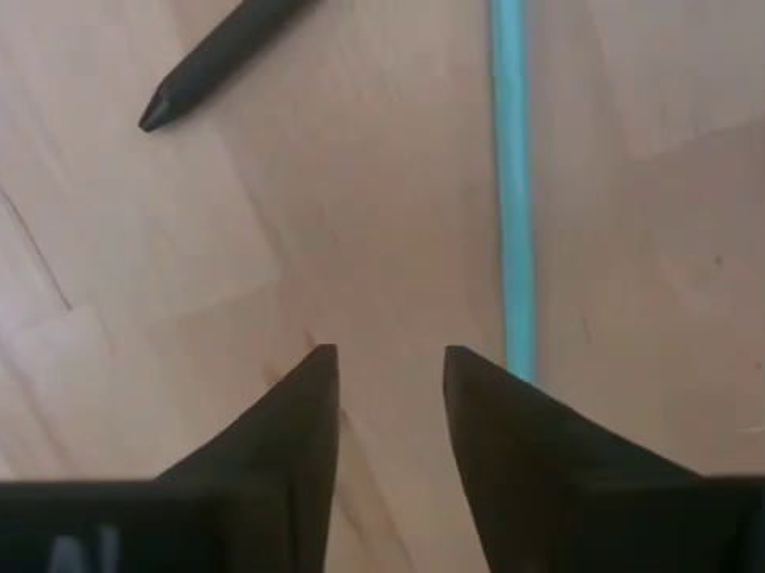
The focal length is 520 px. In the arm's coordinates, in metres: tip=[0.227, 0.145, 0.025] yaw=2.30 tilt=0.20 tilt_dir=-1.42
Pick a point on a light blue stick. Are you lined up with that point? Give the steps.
Light blue stick: pixel (510, 80)
Where the gripper would land: (410, 319)
Error right in the picture ~ 0.022 m
Error up in the picture ~ 0.061 m
Picture right, in the arm's axes = (cos(yaw), sin(yaw)) = (cos(2.30), sin(2.30)) = (-0.666, 0.746)
Picture up, in the arm's axes = (-sin(yaw), cos(yaw)) = (-0.746, -0.666)
Move = error right * picture right + error up * picture up = 0.022 * (-0.666, 0.746) + 0.061 * (-0.746, -0.666) = (-0.060, -0.024) m
Goal = tip + move = (0.227, 0.145) + (-0.060, -0.024) = (0.167, 0.121) m
Length of the move = sqrt((-0.060)**2 + (-0.024)**2) = 0.065 m
Lined up (within 0.02 m)? 0.065 >= 0.02, so no
